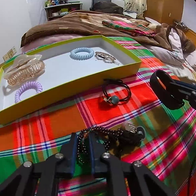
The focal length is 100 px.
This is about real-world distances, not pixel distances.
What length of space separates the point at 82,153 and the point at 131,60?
19.9cm

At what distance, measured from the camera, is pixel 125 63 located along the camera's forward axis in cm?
22.3

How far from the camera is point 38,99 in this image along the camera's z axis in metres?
0.120

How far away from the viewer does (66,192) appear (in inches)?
2.97

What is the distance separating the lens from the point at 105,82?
173mm

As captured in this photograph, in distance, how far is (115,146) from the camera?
0.116m

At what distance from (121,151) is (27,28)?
1.717m

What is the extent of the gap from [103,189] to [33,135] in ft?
0.368

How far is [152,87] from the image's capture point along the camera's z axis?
124mm

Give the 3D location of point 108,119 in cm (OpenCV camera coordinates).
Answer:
(1.4, 2.8, 13.9)

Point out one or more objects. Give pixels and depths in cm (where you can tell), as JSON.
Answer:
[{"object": "small metal charm", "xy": [130, 127], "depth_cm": 11.9}, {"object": "barrette", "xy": [106, 57], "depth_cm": 23.2}, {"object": "purple coil tie", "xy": [28, 90]}, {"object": "black hair tie", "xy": [117, 93]}, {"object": "blue coil tie", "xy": [82, 53]}, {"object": "tray", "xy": [66, 87], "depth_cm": 13.4}]

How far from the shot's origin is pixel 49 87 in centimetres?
16.3

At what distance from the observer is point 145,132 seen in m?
0.131

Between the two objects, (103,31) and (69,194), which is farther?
(103,31)

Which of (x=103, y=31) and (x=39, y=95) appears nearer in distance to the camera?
(x=39, y=95)

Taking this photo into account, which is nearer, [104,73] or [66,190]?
[66,190]

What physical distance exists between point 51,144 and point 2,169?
0.090 meters

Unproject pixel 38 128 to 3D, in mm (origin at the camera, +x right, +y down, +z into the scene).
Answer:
(-79, 40, 120)
